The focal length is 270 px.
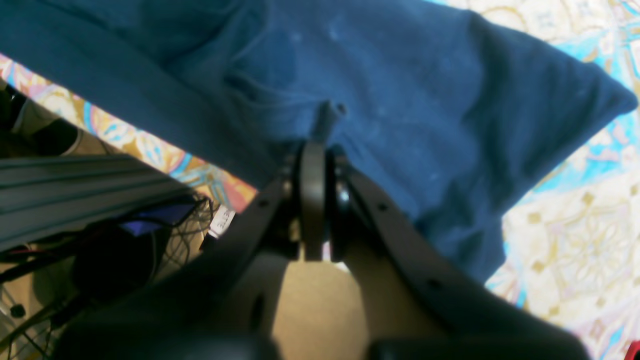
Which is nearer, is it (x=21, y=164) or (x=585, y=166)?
(x=585, y=166)

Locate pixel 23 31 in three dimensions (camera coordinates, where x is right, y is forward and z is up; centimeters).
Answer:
(-20.5, 18.5, 10.3)

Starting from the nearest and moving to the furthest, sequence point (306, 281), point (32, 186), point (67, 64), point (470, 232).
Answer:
point (470, 232)
point (67, 64)
point (32, 186)
point (306, 281)

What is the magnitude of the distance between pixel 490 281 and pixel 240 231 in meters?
0.184

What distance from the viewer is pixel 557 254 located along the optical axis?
6.96 inches

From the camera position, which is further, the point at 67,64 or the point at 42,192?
the point at 42,192

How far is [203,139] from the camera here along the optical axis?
183mm

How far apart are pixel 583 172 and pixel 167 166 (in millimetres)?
276

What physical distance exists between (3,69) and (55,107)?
0.052 meters

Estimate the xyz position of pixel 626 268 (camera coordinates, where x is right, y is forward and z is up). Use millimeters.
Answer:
(199, 173, -57)

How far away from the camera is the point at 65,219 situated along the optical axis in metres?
0.273

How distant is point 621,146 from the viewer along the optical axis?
0.544 feet

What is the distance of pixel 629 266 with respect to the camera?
173 millimetres

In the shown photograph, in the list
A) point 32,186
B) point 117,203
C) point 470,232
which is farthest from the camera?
point 117,203

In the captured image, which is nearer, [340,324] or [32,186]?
[32,186]

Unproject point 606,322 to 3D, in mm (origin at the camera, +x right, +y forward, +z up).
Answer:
(191, 179, -95)

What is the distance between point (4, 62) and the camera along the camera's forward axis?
0.658 feet

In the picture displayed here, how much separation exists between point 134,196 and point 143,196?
15mm

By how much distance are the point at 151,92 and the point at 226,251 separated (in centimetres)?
16.3

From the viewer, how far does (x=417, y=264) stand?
0.061 meters

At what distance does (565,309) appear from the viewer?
0.591 feet

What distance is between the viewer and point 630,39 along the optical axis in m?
0.160

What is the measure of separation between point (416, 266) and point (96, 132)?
0.241 metres
